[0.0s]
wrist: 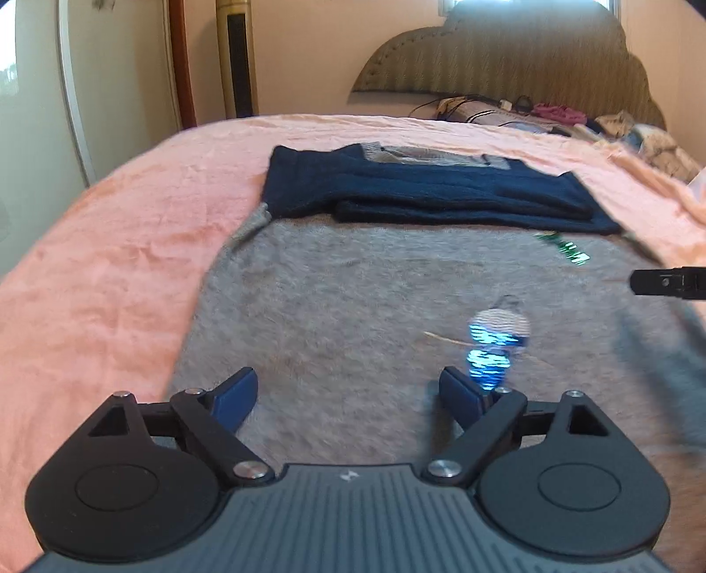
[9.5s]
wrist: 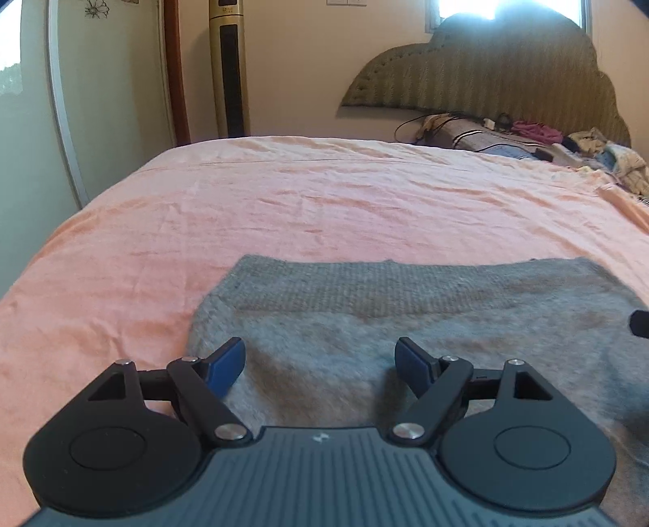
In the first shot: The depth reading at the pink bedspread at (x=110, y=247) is 24.9 centimetres.
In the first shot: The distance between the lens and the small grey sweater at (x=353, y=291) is 20.1 centimetres.
